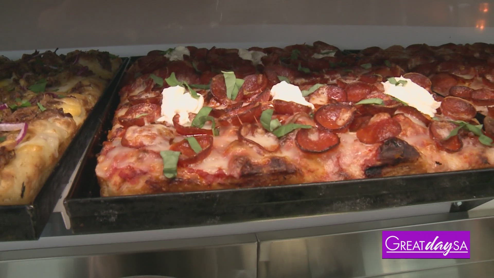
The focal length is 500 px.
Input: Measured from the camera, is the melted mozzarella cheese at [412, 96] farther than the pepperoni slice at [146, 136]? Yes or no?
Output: Yes
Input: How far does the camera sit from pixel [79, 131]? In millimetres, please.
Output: Looks like 412 mm.
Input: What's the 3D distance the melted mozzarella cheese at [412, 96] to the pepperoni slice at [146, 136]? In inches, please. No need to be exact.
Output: Looks like 9 in.
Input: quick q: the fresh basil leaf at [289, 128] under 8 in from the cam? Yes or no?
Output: No
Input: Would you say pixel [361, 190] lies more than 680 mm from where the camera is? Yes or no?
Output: No
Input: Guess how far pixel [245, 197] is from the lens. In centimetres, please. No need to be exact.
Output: 33 cm, roughly.
